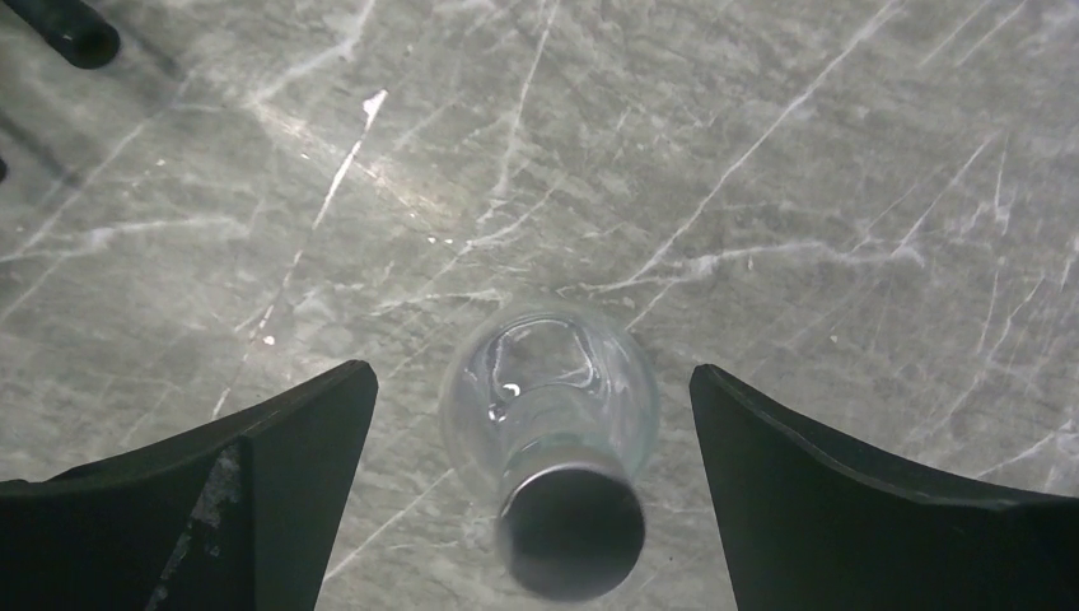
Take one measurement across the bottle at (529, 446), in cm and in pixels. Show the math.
Actual size ≈ 13.5 cm
Opposite edges: (442, 436), (646, 461)
Apparent size = √((646 - 442)² + (461 - 436)²) = 206 px
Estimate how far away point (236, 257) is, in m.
0.35
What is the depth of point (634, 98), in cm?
35.3
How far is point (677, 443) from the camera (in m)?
0.37
